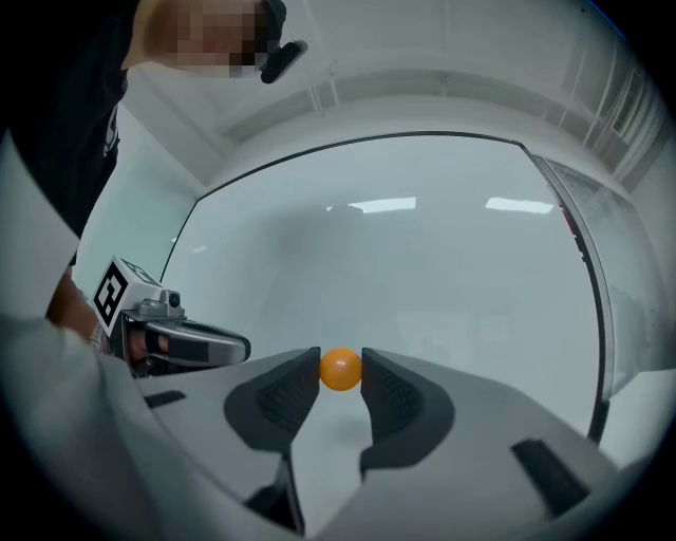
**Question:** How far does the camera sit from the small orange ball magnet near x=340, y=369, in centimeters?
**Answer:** Approximately 9.4 cm.

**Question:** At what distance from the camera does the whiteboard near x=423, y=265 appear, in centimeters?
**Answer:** Somewhere near 20.0 cm.

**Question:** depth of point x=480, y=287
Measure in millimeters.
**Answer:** Point x=480, y=287 sits about 166 mm away.

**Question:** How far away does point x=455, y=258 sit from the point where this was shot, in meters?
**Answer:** It's roughly 0.189 m from the lens.

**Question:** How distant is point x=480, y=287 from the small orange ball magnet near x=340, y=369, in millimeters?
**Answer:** That's roughly 199 mm.

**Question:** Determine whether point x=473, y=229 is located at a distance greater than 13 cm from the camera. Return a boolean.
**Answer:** True

